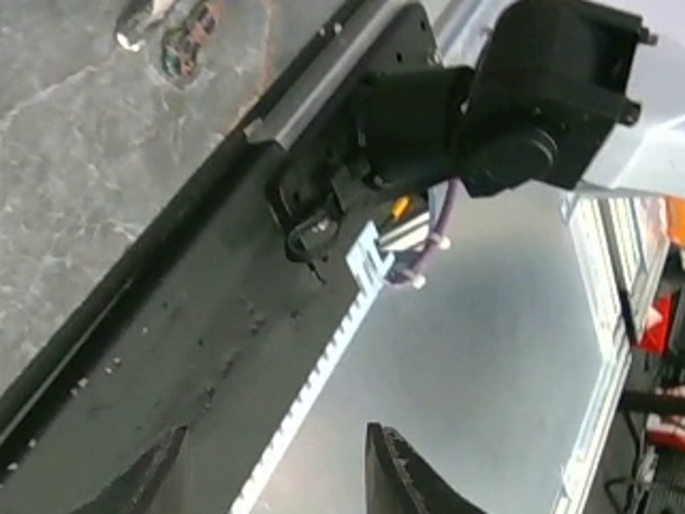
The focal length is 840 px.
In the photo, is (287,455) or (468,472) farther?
(468,472)

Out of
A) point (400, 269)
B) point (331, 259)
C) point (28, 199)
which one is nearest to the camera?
point (28, 199)

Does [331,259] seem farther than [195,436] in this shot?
Yes

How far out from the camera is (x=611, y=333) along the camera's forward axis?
0.962 meters

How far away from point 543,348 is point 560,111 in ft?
1.357

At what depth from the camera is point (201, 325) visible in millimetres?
390

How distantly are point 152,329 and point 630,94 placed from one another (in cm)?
24.4

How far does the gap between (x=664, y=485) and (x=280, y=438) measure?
4.021 m

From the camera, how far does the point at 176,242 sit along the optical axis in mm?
380

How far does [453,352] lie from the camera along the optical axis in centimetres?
62.2

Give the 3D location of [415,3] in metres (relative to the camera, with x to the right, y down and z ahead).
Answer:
(0.045, -0.159, 0.549)

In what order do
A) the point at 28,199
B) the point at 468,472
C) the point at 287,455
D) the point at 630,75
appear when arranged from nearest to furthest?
the point at 28,199 < the point at 630,75 < the point at 287,455 < the point at 468,472

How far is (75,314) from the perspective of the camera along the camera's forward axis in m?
0.330

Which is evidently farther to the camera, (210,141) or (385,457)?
(210,141)

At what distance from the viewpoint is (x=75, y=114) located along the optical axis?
331 millimetres

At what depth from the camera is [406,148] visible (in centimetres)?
46.7

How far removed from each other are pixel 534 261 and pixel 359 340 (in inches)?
11.73

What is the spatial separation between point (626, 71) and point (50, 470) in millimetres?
318

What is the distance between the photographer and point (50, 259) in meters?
0.320

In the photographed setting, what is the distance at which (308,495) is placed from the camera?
1.519 ft

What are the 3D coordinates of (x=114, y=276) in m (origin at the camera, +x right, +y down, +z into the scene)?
(-0.096, 0.008, 0.348)

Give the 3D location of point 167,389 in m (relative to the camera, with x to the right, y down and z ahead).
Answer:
(-0.079, 0.060, 0.371)

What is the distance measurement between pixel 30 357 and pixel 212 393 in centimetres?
10.5
